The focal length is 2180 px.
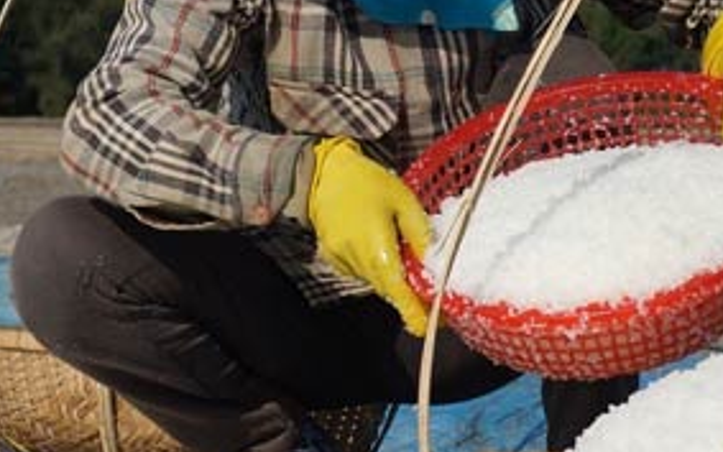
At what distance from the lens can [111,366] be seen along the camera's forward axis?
249cm

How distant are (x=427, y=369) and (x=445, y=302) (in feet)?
0.58

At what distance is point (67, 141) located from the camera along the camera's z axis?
2344 mm

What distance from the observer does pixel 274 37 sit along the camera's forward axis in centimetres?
243

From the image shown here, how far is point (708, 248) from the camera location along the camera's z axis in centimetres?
199

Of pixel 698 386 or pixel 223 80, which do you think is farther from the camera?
pixel 223 80

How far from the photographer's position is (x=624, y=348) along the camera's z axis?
6.62 feet

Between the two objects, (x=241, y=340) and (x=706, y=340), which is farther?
(x=241, y=340)

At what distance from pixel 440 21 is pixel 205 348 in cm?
45

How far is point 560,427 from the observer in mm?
2489

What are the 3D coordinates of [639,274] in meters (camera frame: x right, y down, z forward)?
(0.25, 0.04, 1.98)

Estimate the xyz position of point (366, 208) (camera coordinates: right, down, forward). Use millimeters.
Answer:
(5, -17, 2034)

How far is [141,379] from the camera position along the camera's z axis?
98.4 inches

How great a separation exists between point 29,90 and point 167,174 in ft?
90.8

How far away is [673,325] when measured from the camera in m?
2.00

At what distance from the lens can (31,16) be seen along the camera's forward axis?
29.0m

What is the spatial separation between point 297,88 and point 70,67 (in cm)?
2700

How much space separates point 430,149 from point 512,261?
1.02 ft

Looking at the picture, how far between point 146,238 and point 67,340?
0.17m

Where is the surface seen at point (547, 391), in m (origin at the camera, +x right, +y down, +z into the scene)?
(0.21, 0.19, 2.51)
